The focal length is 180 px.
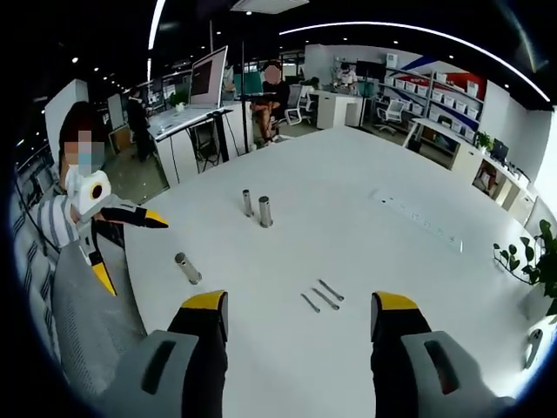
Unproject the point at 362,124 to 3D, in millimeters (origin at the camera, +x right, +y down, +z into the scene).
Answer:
(1713, -2124, 3790)

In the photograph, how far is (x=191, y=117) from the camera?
1.654 feet

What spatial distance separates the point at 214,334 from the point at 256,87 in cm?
190.5

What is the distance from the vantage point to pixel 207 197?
447 millimetres

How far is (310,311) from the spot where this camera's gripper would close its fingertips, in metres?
0.146

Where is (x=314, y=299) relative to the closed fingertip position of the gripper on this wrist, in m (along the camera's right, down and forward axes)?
(0.033, 0.068, 0.133)

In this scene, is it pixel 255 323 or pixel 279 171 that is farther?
pixel 279 171

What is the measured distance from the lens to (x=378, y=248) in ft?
1.079

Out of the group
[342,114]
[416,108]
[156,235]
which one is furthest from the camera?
[416,108]

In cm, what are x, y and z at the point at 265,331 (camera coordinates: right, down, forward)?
(-3.4, 16.5, 21.9)

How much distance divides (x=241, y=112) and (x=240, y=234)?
193.6 centimetres

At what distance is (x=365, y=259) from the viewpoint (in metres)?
0.310

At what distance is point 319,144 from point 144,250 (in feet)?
2.341

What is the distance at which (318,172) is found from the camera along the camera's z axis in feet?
1.767

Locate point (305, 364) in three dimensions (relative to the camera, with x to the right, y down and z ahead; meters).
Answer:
(0.020, 0.199, 0.183)

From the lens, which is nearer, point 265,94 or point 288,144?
point 288,144

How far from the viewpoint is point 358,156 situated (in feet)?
2.128

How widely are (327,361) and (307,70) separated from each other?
259.21 inches

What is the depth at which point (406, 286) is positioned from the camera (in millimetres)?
263

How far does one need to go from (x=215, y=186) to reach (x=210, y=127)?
88.84 inches

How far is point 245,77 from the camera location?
1.410m

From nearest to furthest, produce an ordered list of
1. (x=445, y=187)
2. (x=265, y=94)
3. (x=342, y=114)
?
(x=445, y=187), (x=265, y=94), (x=342, y=114)

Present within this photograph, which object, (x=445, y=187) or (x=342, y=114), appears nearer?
(x=445, y=187)

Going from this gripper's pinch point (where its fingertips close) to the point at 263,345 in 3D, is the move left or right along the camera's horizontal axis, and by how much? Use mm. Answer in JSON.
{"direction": "left", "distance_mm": 41}

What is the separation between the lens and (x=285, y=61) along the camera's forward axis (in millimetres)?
4513

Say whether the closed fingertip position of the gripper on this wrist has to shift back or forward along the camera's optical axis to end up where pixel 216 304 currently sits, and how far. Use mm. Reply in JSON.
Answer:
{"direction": "back", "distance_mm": 42}

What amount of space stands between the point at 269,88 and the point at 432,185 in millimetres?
1730
